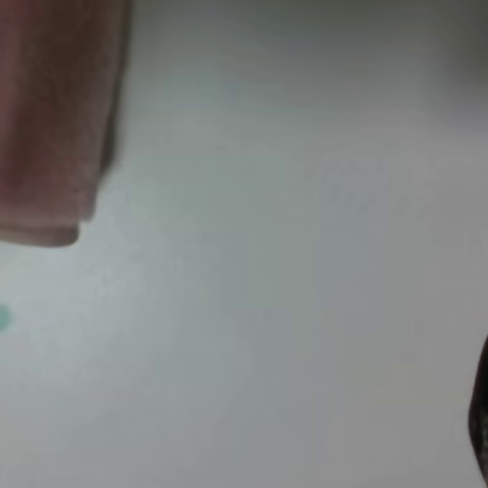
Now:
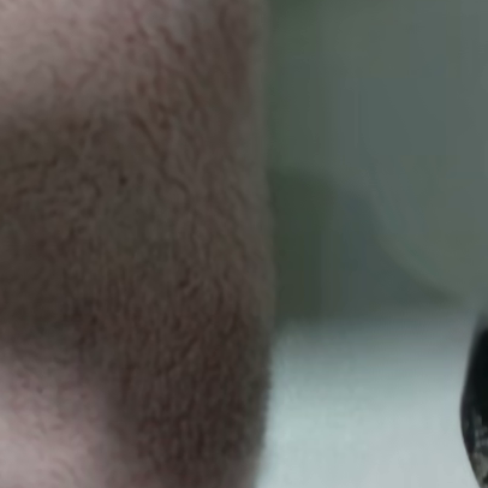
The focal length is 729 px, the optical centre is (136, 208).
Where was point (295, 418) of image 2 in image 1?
[140, 78]
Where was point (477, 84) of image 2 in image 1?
out of view
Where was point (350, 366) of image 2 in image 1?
[176, 40]
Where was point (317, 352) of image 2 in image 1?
[156, 29]
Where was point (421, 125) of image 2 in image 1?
out of view
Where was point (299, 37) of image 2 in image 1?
out of view
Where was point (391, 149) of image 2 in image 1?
out of view
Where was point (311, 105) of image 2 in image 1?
out of view
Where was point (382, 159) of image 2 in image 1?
out of view
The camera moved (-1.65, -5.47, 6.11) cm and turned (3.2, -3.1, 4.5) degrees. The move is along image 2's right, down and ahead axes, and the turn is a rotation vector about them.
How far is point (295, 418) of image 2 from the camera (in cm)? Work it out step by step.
Same point in image 1: (140, 78)
Lens distortion: small
Without the rotation = (140, 78) rotated by (-3.2, 3.1, -4.5) degrees = (171, 118)
Parallax in y = 118 − 418 = -300 px
Pixels from centre = 118 − 208 = -90 px
Depth = (focal length × move down − pixels from centre × move ahead) ÷ parallax = (729 × (-5.47) − (-90) × 6.11) ÷ (-300) = (-3987.63 − (-549.9)) ÷ (-300) = -3437.73 ÷ (-300) = 11.5 cm
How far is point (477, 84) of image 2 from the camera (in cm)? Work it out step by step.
Same point in image 1: out of view, so can't triangulate
Estimated depth ≈ 9.6 cm
